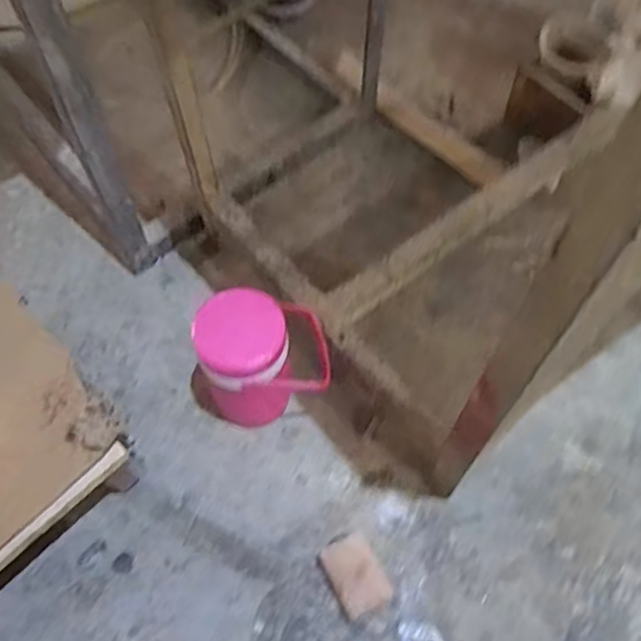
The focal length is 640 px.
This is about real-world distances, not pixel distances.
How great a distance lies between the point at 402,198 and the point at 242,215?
313mm

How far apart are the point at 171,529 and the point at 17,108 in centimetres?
78.6

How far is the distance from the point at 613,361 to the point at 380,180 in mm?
477

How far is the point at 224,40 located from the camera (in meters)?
1.232

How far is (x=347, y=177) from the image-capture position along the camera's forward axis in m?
1.101

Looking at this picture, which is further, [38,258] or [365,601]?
[38,258]

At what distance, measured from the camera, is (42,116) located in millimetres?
1106

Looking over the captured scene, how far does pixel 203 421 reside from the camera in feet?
2.918

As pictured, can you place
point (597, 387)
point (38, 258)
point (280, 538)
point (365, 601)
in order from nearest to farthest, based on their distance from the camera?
point (365, 601) → point (280, 538) → point (597, 387) → point (38, 258)

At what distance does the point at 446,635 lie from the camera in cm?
75.1

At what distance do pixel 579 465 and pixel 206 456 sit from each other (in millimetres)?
501

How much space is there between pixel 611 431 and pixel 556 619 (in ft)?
0.863

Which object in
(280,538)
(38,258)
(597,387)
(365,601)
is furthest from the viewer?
(38,258)

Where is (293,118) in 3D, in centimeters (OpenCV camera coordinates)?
(-4.7, -35.3, 113.0)

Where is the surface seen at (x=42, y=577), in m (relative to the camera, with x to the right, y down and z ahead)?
(-0.352, 0.325, 0.800)

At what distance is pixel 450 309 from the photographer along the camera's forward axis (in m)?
0.962

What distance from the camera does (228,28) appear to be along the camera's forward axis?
122.3 centimetres

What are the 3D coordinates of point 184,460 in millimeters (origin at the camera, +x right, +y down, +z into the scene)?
(-187, 191, 871)

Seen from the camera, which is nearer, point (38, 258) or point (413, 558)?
point (413, 558)

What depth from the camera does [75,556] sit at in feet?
2.663

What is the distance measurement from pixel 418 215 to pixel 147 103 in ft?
1.825

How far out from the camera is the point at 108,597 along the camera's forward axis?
782 millimetres

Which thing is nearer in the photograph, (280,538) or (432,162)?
(280,538)
